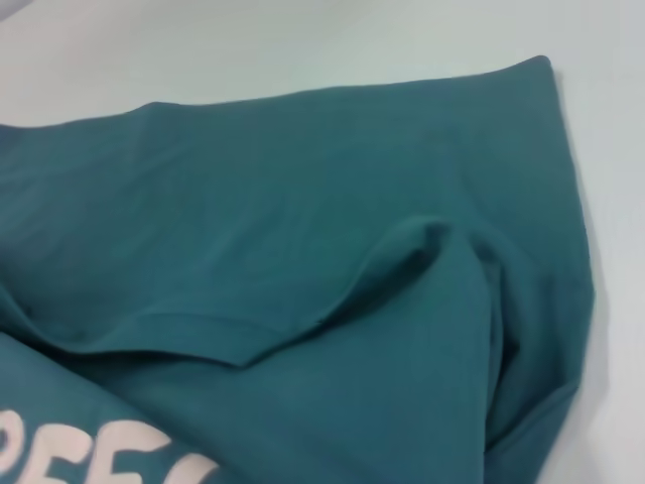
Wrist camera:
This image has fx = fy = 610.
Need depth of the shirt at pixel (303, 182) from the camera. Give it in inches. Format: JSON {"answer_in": 17.8}
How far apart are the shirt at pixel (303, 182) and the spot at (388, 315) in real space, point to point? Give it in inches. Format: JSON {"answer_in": 5.9}
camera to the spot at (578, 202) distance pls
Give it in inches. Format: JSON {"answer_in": 15.0}
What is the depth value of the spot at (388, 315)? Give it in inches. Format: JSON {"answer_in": 13.4}
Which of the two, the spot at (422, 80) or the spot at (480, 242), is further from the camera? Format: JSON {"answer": "spot at (422, 80)"}
